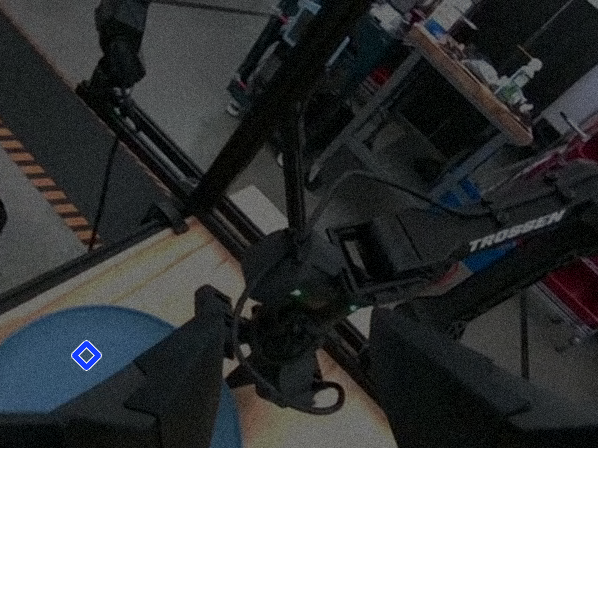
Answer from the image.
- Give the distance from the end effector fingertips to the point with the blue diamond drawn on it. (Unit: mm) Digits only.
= 399
